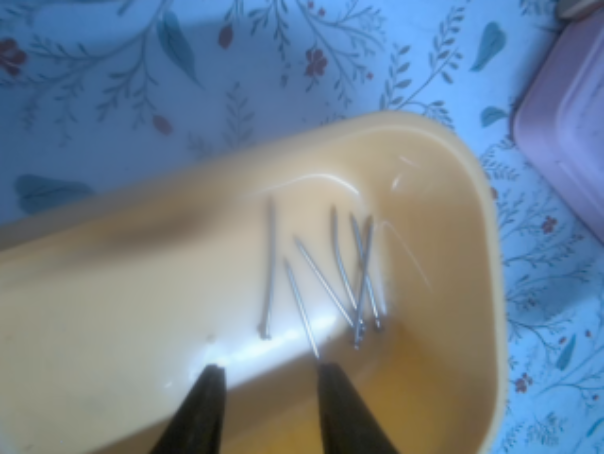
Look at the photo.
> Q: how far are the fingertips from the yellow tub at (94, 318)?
9.1 cm
